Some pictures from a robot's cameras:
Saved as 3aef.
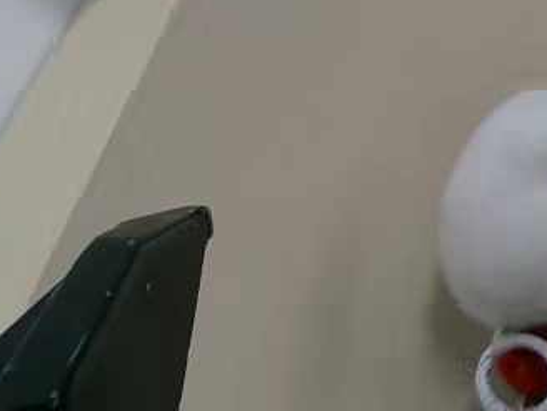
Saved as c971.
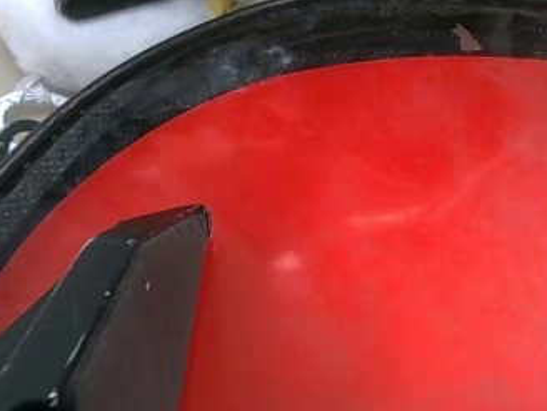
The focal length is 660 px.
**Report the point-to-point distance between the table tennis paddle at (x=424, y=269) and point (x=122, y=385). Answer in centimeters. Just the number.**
5.2

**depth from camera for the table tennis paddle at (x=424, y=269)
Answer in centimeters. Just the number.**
10.4

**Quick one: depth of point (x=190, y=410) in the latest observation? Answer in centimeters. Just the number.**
9.8

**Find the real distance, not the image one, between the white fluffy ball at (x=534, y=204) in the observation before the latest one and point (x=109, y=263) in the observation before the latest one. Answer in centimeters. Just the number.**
11.9

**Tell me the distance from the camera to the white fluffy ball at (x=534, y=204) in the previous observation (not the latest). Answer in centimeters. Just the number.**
16.1

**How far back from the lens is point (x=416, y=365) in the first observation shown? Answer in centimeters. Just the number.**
21.8

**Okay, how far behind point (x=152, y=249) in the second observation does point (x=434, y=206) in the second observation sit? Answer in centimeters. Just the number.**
2.7

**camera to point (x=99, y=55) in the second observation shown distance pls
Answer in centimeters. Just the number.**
14.3

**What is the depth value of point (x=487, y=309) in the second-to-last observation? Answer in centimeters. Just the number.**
17.2

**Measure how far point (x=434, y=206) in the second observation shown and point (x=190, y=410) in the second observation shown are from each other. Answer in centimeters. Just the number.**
5.0

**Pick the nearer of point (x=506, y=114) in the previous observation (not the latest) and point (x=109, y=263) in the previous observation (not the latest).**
point (x=109, y=263) in the previous observation (not the latest)

